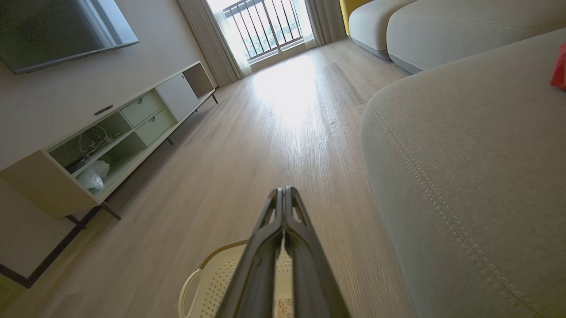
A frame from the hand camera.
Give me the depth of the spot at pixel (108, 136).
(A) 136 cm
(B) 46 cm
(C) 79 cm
A
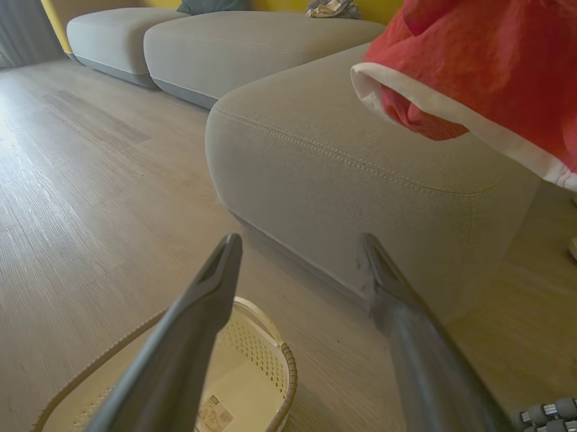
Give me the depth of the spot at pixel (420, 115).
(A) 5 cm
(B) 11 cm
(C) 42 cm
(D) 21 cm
D
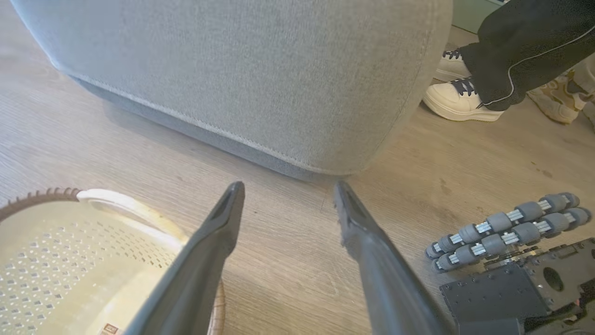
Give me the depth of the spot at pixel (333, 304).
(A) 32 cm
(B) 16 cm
A
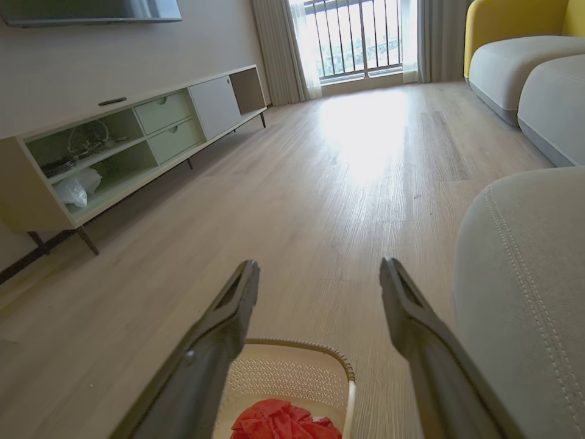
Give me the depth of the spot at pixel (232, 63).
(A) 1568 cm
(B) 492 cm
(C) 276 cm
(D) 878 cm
C
